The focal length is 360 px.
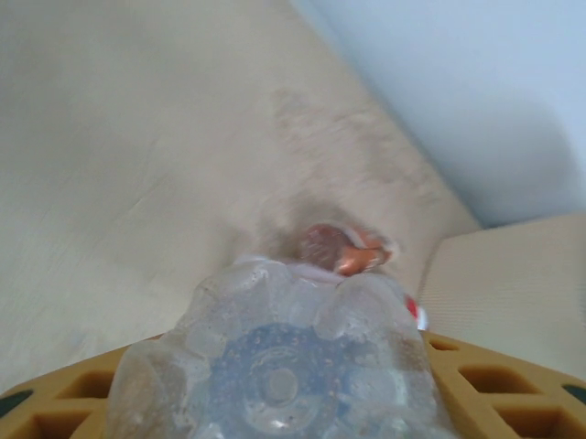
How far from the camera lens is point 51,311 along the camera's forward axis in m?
0.230

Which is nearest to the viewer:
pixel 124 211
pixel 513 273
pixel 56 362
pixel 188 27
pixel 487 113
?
pixel 56 362

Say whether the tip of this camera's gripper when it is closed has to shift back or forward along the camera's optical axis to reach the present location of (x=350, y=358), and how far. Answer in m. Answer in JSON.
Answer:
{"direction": "back", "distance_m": 0.027}

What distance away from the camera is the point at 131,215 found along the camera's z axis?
275mm

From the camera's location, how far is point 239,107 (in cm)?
36.9

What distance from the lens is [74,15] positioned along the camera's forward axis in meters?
0.273

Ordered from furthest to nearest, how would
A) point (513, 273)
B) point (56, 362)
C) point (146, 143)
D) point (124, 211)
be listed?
1. point (513, 273)
2. point (146, 143)
3. point (124, 211)
4. point (56, 362)

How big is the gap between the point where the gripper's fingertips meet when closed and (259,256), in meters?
0.259

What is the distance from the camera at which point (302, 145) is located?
42.5cm

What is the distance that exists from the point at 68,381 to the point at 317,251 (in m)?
0.299

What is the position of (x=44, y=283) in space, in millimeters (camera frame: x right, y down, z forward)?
(-159, 43, 230)

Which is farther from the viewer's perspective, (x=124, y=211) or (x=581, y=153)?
(x=581, y=153)

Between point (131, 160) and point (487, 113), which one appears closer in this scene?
point (131, 160)

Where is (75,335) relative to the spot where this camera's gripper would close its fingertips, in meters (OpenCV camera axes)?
(-0.144, 0.045, 0.143)

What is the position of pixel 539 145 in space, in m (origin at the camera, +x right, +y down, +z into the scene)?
(0.469, -0.134, 0.662)

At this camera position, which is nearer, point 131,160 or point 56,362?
point 56,362

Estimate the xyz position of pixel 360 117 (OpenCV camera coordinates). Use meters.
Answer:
(0.104, -0.146, 0.522)

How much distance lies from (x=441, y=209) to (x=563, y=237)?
21.6 cm

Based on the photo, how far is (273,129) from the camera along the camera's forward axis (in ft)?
1.302

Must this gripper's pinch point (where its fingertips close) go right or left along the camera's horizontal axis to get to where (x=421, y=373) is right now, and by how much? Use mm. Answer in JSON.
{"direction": "right", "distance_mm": 24}

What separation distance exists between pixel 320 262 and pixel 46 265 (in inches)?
8.97

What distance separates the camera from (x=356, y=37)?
592 mm

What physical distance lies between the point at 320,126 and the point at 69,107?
0.281 metres

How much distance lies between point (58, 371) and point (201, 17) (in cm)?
37.0

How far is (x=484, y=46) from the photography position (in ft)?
1.776

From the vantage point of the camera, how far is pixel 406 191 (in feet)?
1.891

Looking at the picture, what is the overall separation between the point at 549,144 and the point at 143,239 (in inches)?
28.28
